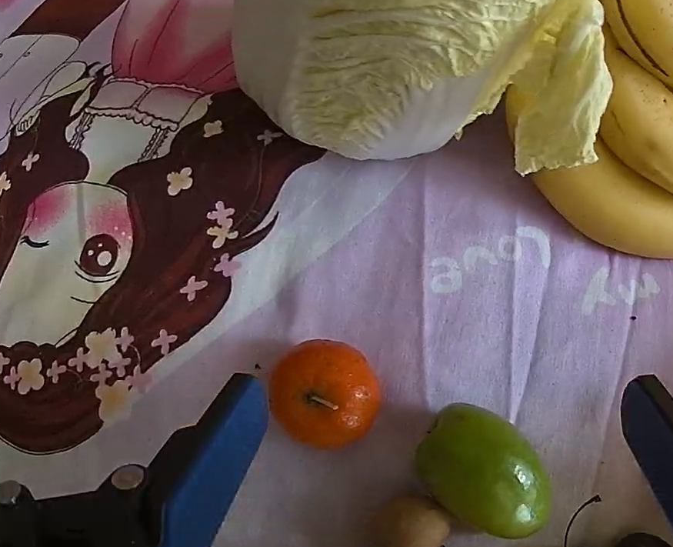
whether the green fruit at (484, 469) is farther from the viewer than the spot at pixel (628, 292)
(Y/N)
N
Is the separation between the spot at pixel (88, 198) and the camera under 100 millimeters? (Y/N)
N
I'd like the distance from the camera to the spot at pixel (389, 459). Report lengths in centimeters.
Somewhere near 17.5 centimeters.
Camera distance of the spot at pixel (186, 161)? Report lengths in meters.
0.232 meters from the camera.
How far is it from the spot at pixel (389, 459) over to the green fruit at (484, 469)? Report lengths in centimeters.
My estimate is 3.8 centimeters.
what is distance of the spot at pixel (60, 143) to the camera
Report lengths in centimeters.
It's about 23.7 centimeters away.
